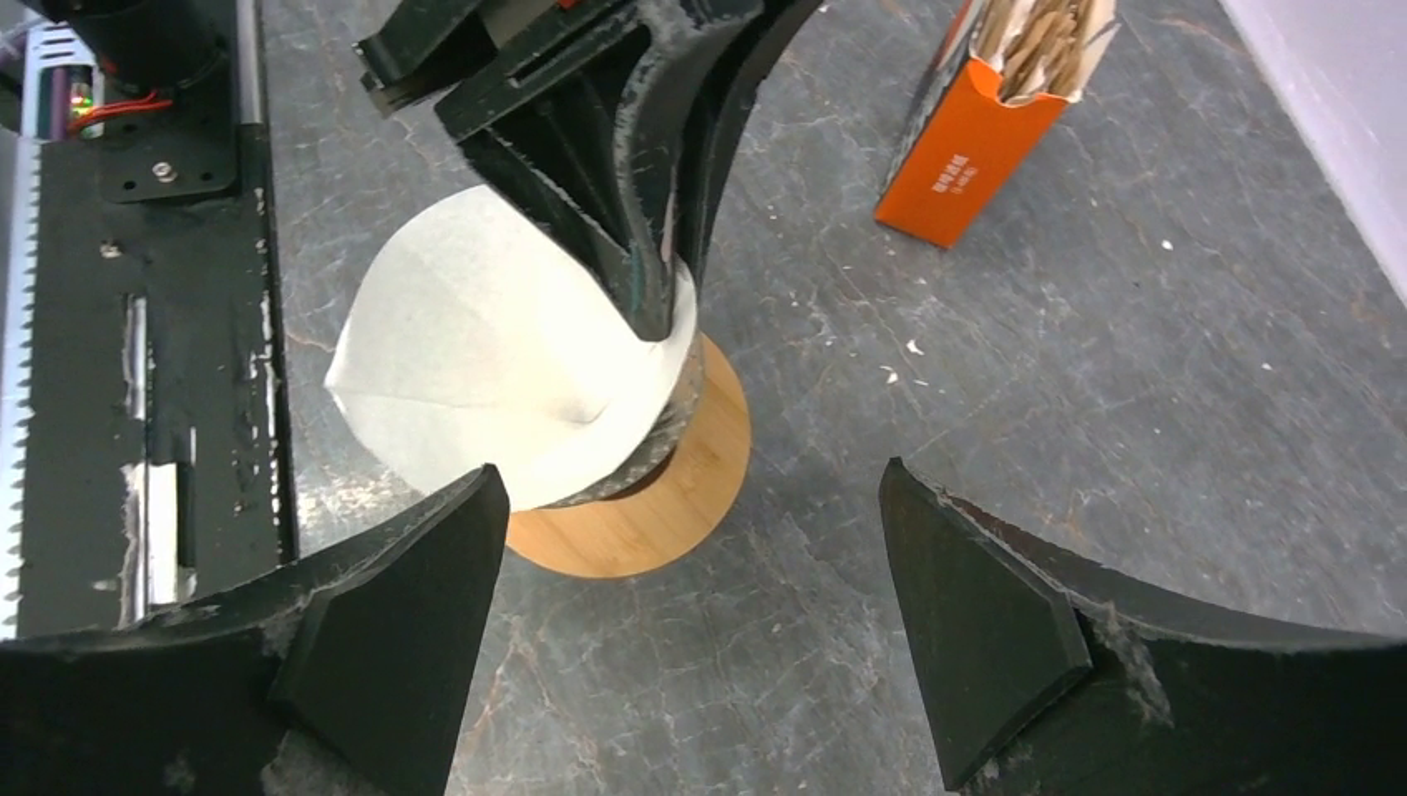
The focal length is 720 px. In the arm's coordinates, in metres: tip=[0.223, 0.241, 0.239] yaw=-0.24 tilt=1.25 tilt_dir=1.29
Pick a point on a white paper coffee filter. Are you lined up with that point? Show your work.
White paper coffee filter: pixel (495, 368)
Going straight down, the gripper lands at: (653, 568)
Error right in the picture ≈ -0.056 m
Error up in the picture ≈ 0.054 m
Picture right, in the arm's axes = (cos(yaw), sin(yaw)) = (cos(-0.24), sin(-0.24)) = (0.971, -0.238)
Picture up, in the arm's axes = (-sin(yaw), cos(yaw)) = (0.238, 0.971)
Move = error right × picture right + error up × picture up = -0.056 × (0.971, -0.238) + 0.054 × (0.238, 0.971) = (-0.042, 0.066) m
New position = tip + move = (0.223, 0.241) + (-0.042, 0.066) = (0.181, 0.307) m
Length of the move = √((-0.042)² + 0.066²) = 0.078 m
Lined up (within 0.02 m)? 0.078 ≥ 0.02, so no
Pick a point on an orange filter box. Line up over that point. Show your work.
Orange filter box: pixel (969, 140)
Going straight down, the gripper lands at: (653, 568)
Error right in the picture ≈ 0.158 m
Error up in the picture ≈ 0.217 m
Picture right, in the arm's axes = (cos(yaw), sin(yaw)) = (cos(-0.24), sin(-0.24)) = (0.971, -0.238)
Picture up, in the arm's axes = (-sin(yaw), cos(yaw)) = (0.238, 0.971)
Move = error right × picture right + error up × picture up = 0.158 × (0.971, -0.238) + 0.217 × (0.238, 0.971) = (0.205, 0.173) m
New position = tip + move = (0.223, 0.241) + (0.205, 0.173) = (0.428, 0.414) m
Length of the move = √(0.205² + 0.173²) = 0.268 m
Lined up before the move (within 0.02 m)? 0.268 ≥ 0.02, so no
